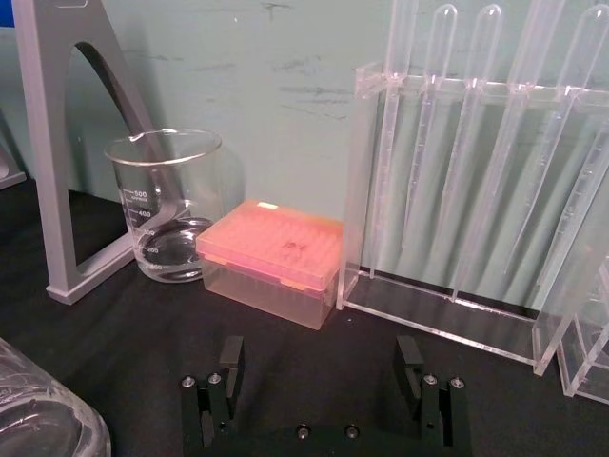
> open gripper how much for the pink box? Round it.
approximately 12 cm
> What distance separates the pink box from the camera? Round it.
approximately 29 cm
